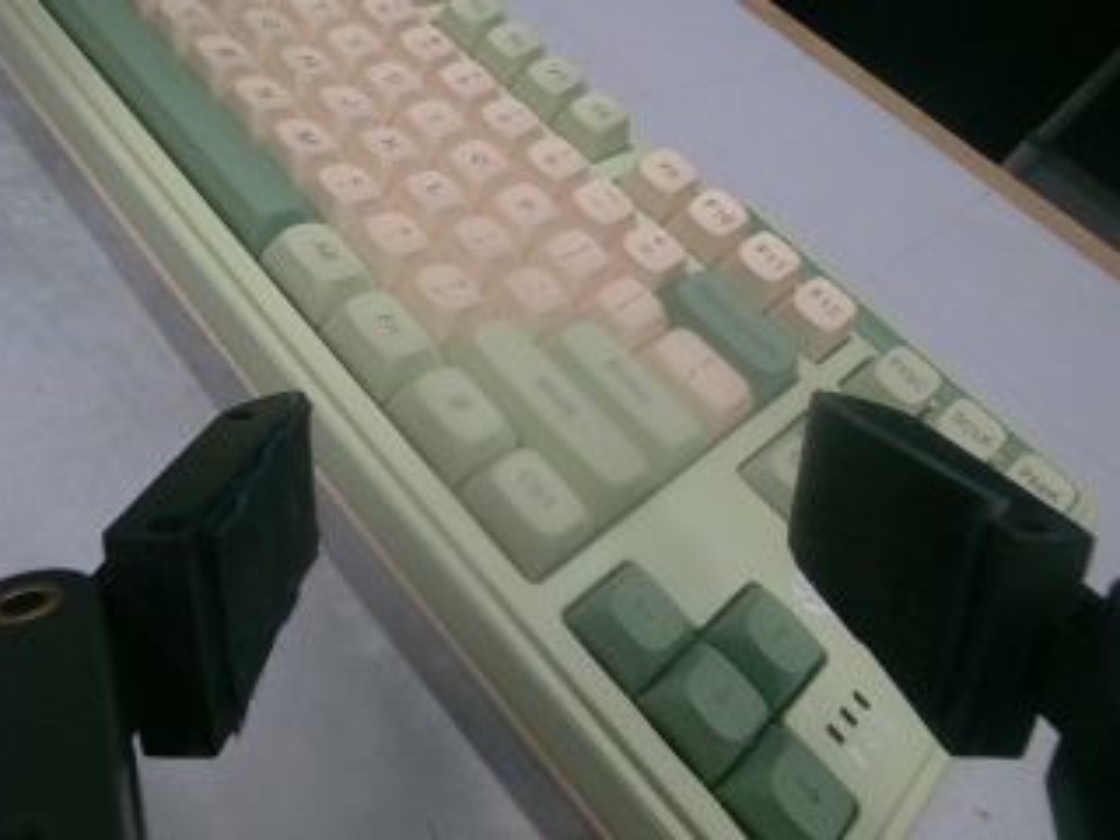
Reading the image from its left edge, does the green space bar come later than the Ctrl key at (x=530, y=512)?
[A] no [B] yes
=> A
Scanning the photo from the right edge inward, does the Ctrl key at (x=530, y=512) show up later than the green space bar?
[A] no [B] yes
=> A
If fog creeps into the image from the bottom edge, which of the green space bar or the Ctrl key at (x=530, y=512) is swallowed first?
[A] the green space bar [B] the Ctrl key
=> B
